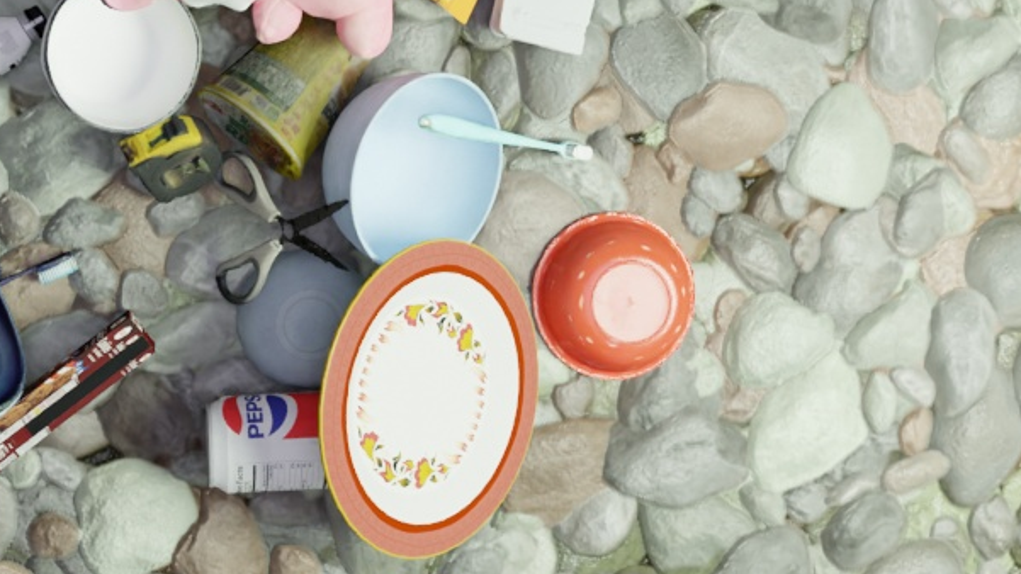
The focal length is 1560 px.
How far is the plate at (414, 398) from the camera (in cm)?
113.3
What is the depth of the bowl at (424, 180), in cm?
114.8
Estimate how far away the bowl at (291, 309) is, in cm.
116.9
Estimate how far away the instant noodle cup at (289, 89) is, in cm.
114.9
